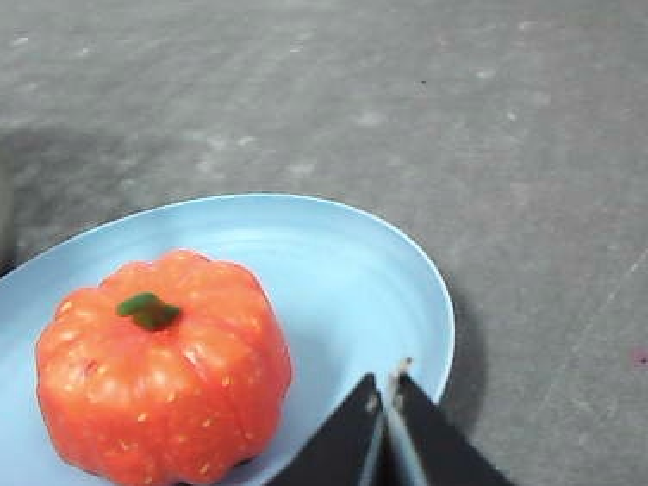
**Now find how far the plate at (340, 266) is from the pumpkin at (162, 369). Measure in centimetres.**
12.2 centimetres

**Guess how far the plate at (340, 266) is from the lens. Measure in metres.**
0.336 metres

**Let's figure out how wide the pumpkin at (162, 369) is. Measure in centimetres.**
7.5 centimetres

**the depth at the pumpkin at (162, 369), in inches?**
8.9 inches

